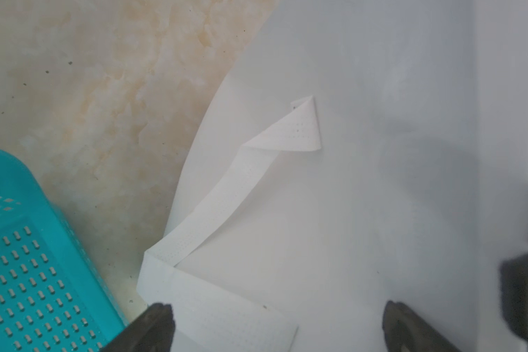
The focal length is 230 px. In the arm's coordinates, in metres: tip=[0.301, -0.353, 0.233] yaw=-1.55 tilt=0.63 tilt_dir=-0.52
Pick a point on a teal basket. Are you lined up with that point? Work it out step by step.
Teal basket: pixel (24, 311)
Spot straight below the gripper: (210, 227)
Gap right in the picture ≈ -0.179 m
Gap up in the picture ≈ -0.066 m
Picture right, in the arm's axes = (cos(yaw), sin(yaw)) = (cos(-1.55), sin(-1.55)) = (0.021, -1.000)
Picture up, in the arm's axes = (-sin(yaw), cos(yaw)) = (1.000, 0.021)
Move = gap right * picture right + gap up * picture up = -0.179 * (0.021, -1.000) + (-0.066) * (1.000, 0.021) = (-0.070, 0.178) m
Target = tip + move = (0.301, -0.353) + (-0.070, 0.178) = (0.231, -0.175) m
Length of the move = sqrt((-0.070)^2 + 0.178^2) = 0.191 m
Lined up (within 0.02 m)? 0.191 >= 0.02, so no
